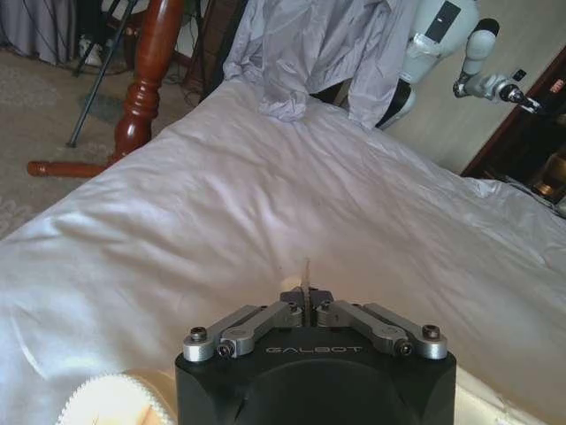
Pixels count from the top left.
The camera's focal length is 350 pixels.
What is the depth value of point <187, 75> in millimeters?
Around 2754 millimetres
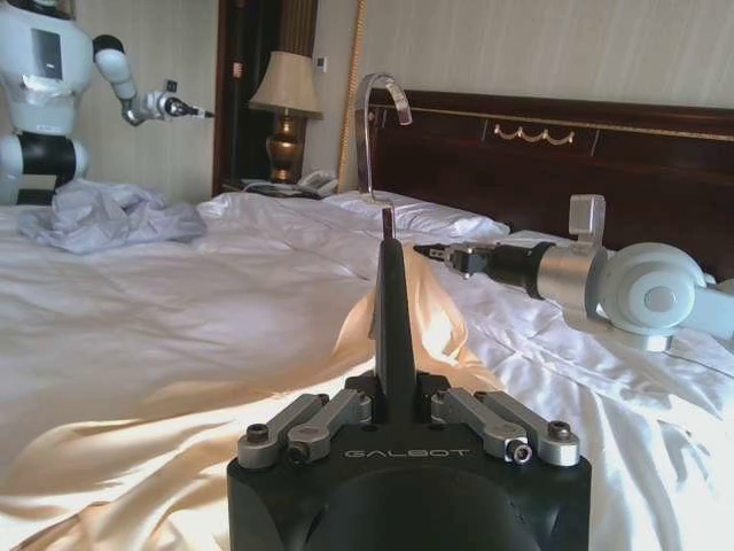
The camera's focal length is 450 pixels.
What is the depth value of point <399, 72> in millimeters?
Around 2369 millimetres
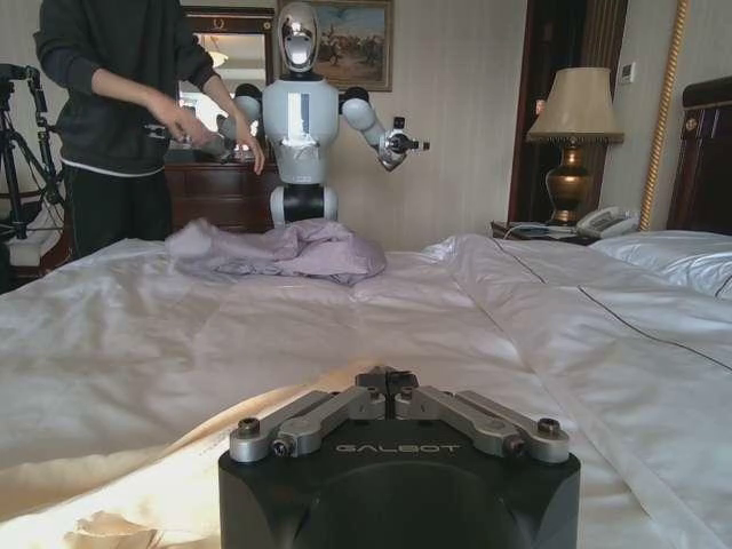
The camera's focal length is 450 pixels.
What is the depth value of point <578, 230> in millimeters?
Around 1971 millimetres
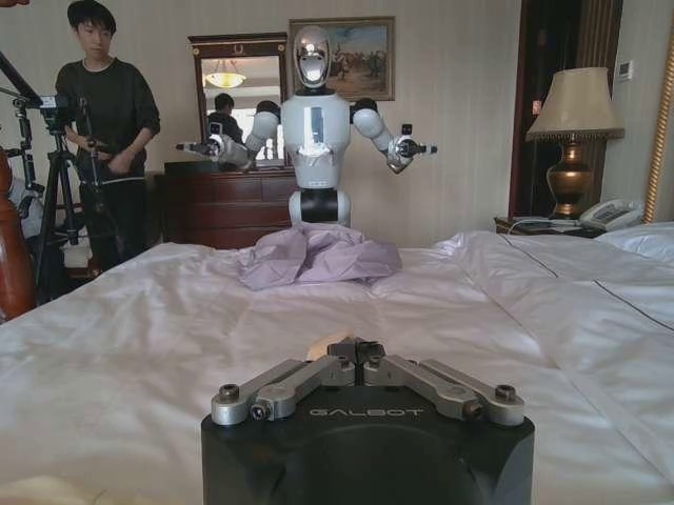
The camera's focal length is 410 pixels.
What is the depth value of point <434, 197> in millimeters?
Around 3452 millimetres
